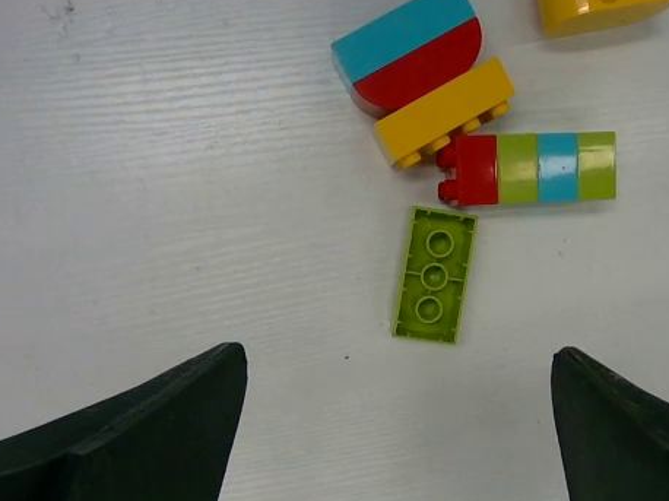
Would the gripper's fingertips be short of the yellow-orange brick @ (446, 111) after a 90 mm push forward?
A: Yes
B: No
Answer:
A: Yes
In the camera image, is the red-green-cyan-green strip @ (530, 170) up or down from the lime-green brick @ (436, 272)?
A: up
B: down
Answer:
A: up
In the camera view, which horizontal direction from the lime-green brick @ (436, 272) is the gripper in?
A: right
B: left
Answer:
B: left
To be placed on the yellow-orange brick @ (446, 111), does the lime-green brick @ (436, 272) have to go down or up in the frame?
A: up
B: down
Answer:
A: up
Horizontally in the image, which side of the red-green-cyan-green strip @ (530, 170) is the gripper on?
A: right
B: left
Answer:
B: left
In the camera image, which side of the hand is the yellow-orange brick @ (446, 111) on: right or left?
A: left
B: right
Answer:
B: right
